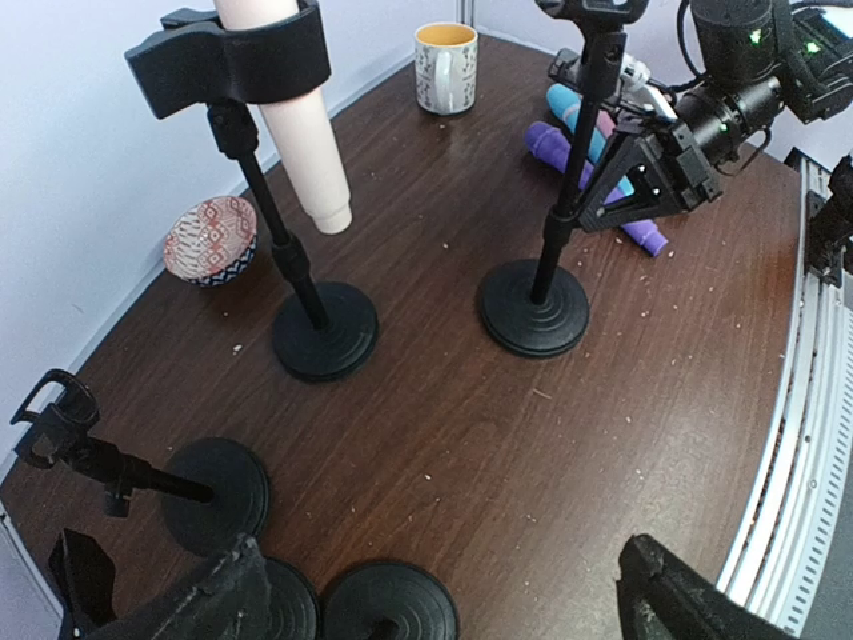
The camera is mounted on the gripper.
To move the cream microphone toward the frame edge it is already nearest, should the wrist yaw left or right?

right

With x growing to the right, is centre_x minus the cream microphone's x less than zero?

no

